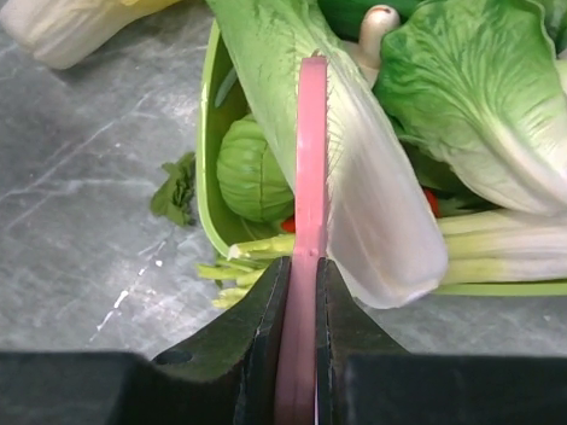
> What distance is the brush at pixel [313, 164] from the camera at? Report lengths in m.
The brush at pixel [313, 164] sits about 0.155 meters away.
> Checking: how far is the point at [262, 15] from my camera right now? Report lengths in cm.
The point at [262, 15] sits about 33.1 centimeters away.
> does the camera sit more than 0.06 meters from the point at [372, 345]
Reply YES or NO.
YES
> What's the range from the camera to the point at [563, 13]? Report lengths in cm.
Looks like 33.4 centimeters.
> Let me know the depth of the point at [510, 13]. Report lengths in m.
The depth is 0.293 meters.
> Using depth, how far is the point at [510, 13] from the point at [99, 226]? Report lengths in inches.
16.1 inches
